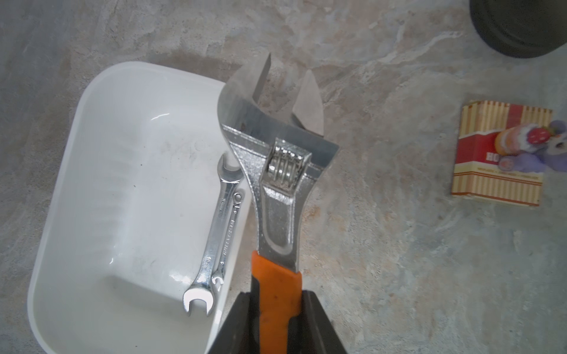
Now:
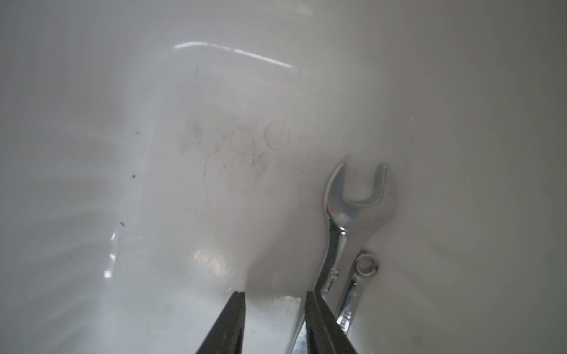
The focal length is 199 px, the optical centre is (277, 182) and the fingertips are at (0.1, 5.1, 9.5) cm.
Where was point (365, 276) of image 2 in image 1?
[238, 203]
